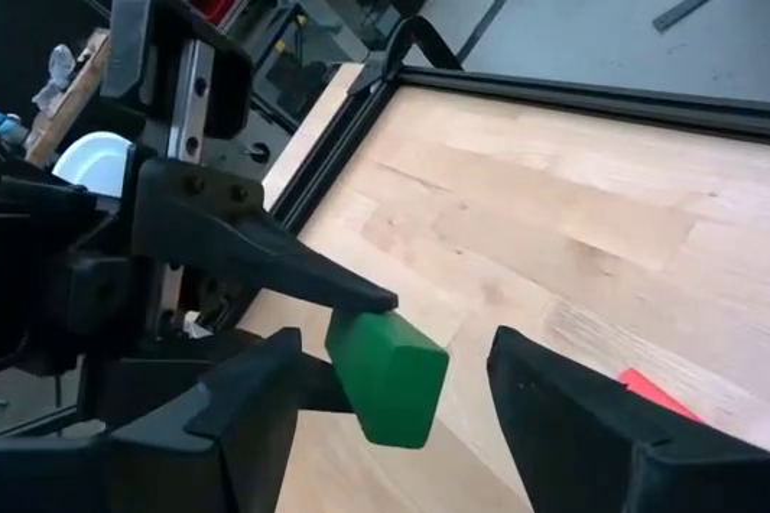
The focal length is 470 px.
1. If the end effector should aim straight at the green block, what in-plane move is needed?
Left: 0.3cm, then down: 0.2cm.
